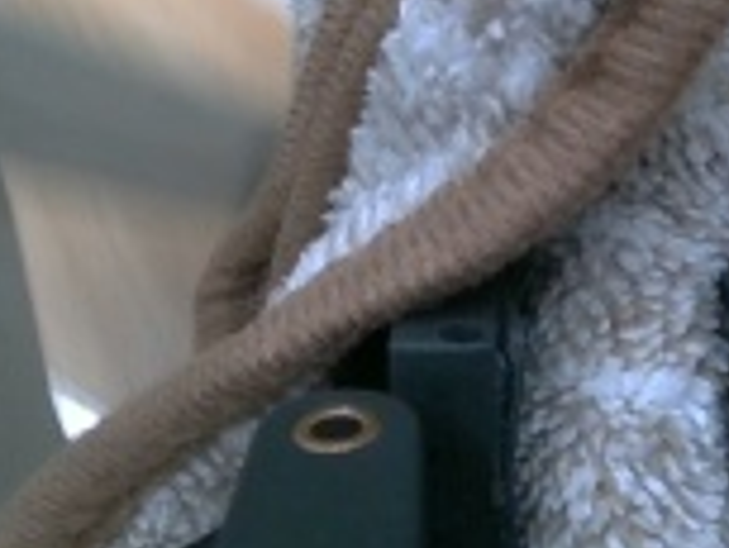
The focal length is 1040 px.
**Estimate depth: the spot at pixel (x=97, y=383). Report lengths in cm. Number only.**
17.1

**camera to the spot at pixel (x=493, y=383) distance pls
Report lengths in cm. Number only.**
7.4

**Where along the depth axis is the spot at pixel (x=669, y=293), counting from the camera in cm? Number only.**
8.3

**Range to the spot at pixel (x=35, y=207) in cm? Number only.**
19.1

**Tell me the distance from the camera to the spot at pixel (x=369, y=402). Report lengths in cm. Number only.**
7.2

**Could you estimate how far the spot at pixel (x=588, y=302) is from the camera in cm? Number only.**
8.4

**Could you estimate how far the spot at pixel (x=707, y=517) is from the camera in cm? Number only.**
7.6

